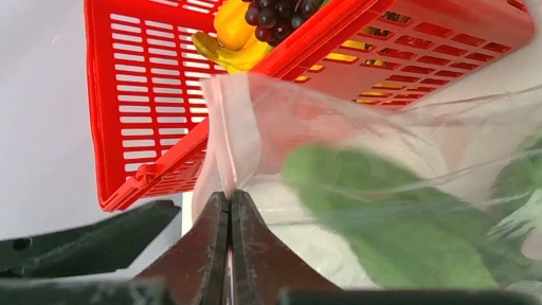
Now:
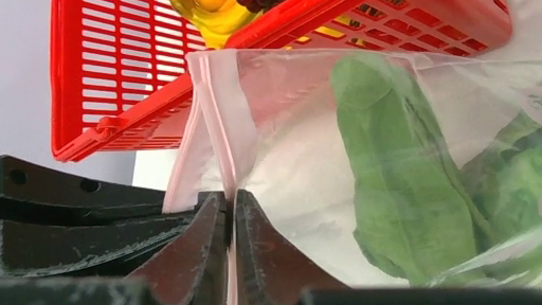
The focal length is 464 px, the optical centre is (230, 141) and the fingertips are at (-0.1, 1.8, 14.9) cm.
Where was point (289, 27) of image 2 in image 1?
[298, 58]
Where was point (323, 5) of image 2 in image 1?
[326, 34]
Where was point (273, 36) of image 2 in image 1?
[286, 68]
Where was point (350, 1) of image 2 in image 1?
[352, 27]
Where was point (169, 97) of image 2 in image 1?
[200, 138]
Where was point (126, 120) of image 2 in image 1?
[162, 165]
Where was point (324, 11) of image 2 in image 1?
[328, 39]
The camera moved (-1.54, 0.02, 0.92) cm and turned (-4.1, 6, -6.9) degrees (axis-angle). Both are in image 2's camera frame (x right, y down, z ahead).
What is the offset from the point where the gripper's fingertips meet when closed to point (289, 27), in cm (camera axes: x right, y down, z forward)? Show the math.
Same point in image 1: (298, 58)
Lens distortion: small
Corrected for the turn = (298, 58) rotated by (4.1, -6, 6.9) degrees = (261, 30)
Disparity in x = 261 - 289 = -28 px
Pixels from centre = 261 - 230 = 31 px
Depth = (focal length * move right - pixels from centre * move ahead) / disparity = (464 * (-1.54) - 31 * 0.92) / (-28) = (-714.56 - 28.52) / (-28) = -743.08 / (-28) = 26.5 cm
Right of the camera = (x - centre x) * depth / focal length = (289 - 230) * 26.5 / 464 = 3.4 cm
Down from the camera = (y - centre y) * depth / focal length = (27 - 141) * 26.5 / 464 = -6.5 cm
From the fingertips = (right, down, depth) - fingertips = (3.4, -6.5, 26.5) - (-0.1, 1.8, 14.9) = (3.5, -8.3, 11.6) cm
Between the fingers? no
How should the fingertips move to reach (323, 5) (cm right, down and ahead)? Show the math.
Same point in image 1: (326, 34)
Lens distortion: small
Corrected for the turn = (326, 34) rotated by (4.1, -6, 6.9) degrees = (292, 10)
Disparity in x = 292 - 323 = -31 px
Pixels from centre = 292 - 230 = 62 px
Depth = (focal length * move right - pixels from centre * move ahead) / disparity = (464 * (-1.54) - 62 * 0.92) / (-31) = (-714.56 - 57.04) / (-31) = -771.6 / (-31) = 24.9 cm
Right of the camera = (x - centre x) * depth / focal length = (323 - 230) * 24.9 / 464 = 5.0 cm
Down from the camera = (y - centre y) * depth / focal length = (5 - 141) * 24.9 / 464 = -7.3 cm
From the fingertips = (right, down, depth) - fingertips = (5.0, -7.3, 24.9) - (-0.1, 1.8, 14.9) = (5.1, -9.1, 10.0) cm
Between the fingers? no
